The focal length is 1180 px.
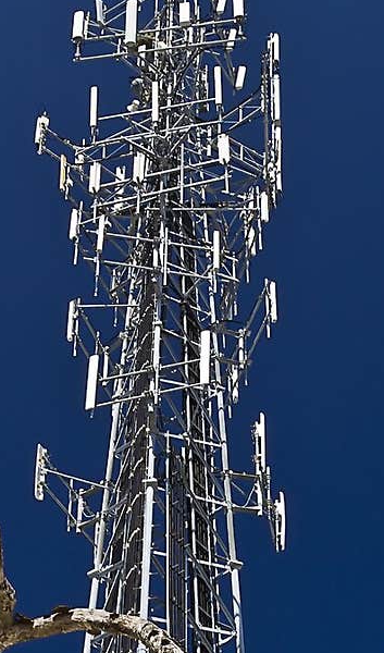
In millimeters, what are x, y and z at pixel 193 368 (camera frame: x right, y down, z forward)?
(21, 815, 22887)

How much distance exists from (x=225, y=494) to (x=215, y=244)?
5.49 m

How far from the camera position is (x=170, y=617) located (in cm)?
1857

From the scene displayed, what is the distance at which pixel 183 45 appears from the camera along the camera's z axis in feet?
89.3

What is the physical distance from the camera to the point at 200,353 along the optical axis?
22.1 meters

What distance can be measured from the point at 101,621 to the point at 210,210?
18.2 m

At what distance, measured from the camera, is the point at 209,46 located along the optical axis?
88.8 feet

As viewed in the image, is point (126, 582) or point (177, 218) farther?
point (177, 218)

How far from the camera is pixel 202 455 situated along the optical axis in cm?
2130

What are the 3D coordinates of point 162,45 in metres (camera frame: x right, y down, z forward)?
(-0.67, -6.16, 27.52)

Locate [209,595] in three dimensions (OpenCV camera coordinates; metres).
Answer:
(0.31, 4.62, 19.92)

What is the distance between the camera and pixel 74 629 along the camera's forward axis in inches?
249

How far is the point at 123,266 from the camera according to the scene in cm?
2400

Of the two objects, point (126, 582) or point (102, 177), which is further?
point (102, 177)

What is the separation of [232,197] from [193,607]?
9.40m

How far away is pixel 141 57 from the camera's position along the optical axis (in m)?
27.7

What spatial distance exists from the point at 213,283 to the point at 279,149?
10.7ft

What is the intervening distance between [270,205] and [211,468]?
610cm

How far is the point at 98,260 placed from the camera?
79.0ft

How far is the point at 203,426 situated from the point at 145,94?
28.8 ft
